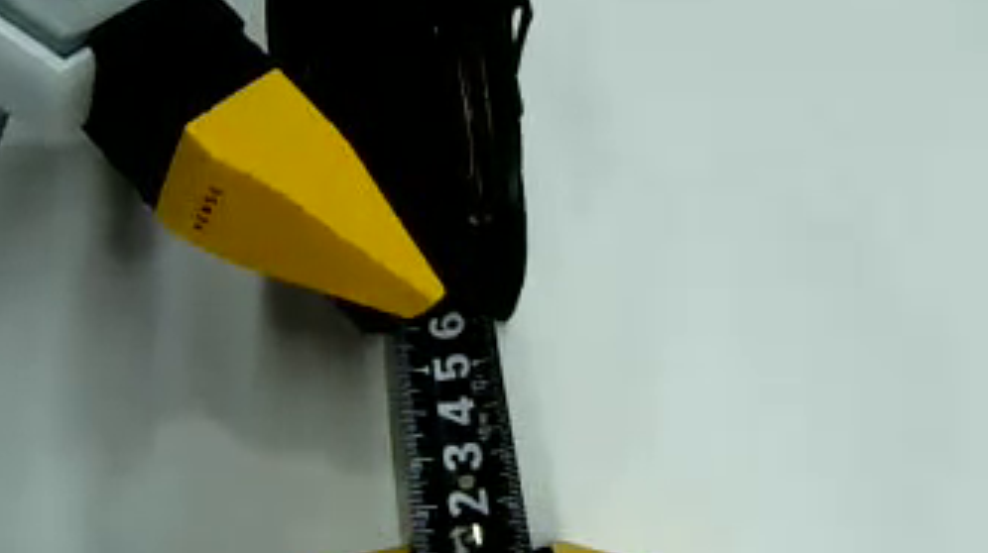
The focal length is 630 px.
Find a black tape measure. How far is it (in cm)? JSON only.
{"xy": [468, 536], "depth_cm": 10.7}
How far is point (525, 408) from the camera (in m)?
0.14
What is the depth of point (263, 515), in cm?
13.4
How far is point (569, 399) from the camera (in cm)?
14.4
